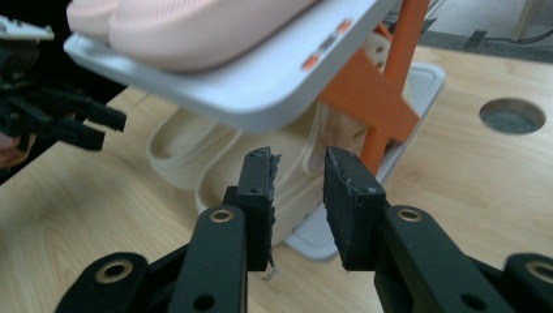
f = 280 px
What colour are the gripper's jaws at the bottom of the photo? Black
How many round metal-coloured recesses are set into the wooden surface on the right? There is one round recess in the wooden surface.
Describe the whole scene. A black two-fingered gripper reaches towards a small rack standing on a light wooden surface. The rack has pale shelves and orange supports, and it holds pink footwear on top and cream footwear below. Part of another dark robotic device is visible at the left.
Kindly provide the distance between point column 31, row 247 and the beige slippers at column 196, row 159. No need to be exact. 0.26 m
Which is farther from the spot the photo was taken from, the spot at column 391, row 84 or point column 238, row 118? The spot at column 391, row 84
